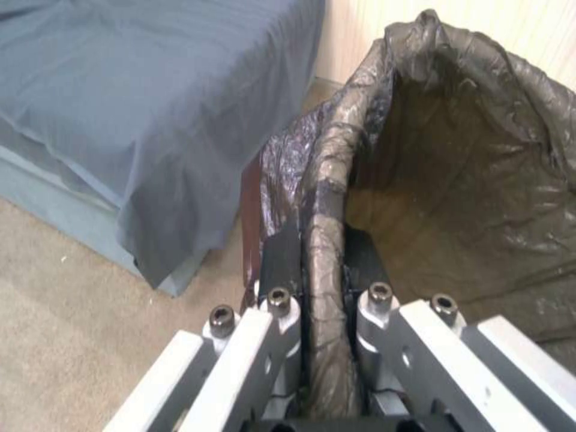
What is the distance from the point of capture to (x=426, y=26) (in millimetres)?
160

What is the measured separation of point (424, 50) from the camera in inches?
6.26

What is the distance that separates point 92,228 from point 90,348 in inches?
6.34

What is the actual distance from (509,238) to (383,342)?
15.7 centimetres

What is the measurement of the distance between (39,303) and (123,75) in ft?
1.215

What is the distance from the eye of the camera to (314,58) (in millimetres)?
829

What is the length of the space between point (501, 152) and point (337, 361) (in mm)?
162

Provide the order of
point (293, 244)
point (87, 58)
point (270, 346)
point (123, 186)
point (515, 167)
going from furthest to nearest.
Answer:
1. point (87, 58)
2. point (123, 186)
3. point (515, 167)
4. point (293, 244)
5. point (270, 346)

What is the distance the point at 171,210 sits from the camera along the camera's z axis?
1.291 feet

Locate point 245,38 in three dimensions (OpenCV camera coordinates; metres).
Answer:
(-0.072, -0.233, 0.499)

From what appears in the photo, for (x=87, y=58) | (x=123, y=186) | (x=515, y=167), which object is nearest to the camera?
(x=515, y=167)

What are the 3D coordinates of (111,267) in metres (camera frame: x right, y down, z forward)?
(-0.361, 0.073, 0.602)

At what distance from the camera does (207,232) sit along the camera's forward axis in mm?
472

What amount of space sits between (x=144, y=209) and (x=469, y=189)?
1.114ft

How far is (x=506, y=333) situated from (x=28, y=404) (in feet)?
2.036

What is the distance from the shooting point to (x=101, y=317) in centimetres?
54.2

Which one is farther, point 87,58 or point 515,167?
point 87,58

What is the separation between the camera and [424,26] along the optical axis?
16.0 cm

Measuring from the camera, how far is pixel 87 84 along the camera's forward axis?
394 millimetres

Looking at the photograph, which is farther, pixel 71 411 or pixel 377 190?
pixel 71 411

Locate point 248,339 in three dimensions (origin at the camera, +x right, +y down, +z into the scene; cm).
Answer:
(-1.1, 2.4, 8.1)

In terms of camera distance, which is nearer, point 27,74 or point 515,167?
point 515,167

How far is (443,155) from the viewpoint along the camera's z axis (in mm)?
193
